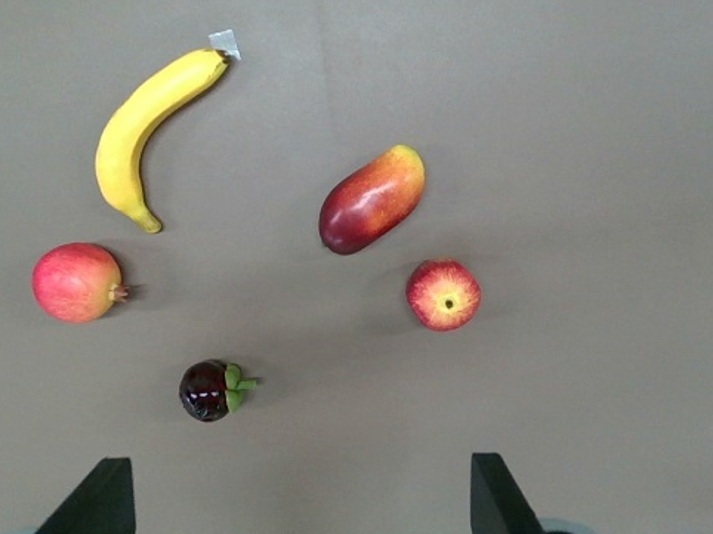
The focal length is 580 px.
Relative to my fingertips, how far to the side is the yellow banana seen at x=147, y=135? No need to be exact. Reply in plain English.

17 centimetres left, approximately.

to reach the apple seen at x=441, y=295 do the jaws go right? True or false?

true

To point my fingers straight at the yellow banana seen at x=147, y=135, up or down in my image? Reply in plain English.

Shift up, then it points at the yellow banana seen at x=147, y=135.

